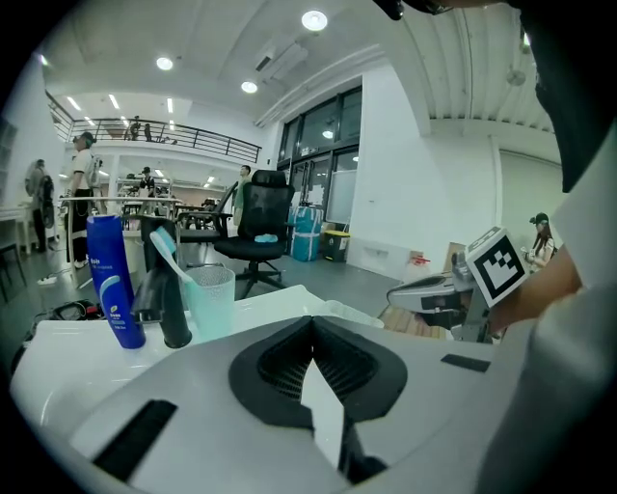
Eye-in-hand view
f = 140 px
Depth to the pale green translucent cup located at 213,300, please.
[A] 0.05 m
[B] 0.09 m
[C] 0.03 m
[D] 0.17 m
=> D
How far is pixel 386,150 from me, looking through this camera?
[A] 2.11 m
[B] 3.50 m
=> A
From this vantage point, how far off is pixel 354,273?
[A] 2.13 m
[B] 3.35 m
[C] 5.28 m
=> A
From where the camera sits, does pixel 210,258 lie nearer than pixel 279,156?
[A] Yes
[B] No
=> A
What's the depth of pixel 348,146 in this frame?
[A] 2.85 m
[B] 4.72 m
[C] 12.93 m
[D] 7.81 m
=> A
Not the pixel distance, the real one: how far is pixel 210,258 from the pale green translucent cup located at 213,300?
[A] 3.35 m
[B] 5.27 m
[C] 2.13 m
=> C
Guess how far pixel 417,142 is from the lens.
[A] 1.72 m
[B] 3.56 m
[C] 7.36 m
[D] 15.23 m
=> A
